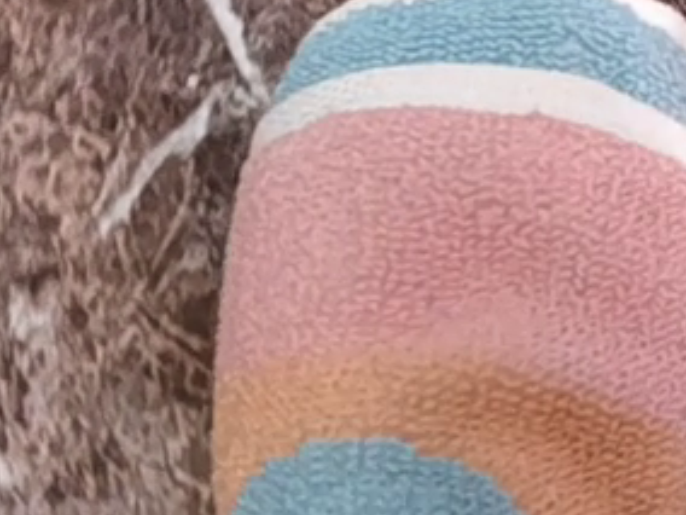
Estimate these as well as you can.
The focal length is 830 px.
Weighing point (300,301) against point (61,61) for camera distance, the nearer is point (300,301).
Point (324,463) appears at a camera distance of 75 millimetres.
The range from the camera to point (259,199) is 98 millimetres.
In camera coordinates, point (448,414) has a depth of 75 millimetres.
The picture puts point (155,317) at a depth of 133 millimetres.
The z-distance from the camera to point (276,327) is 86 millimetres.
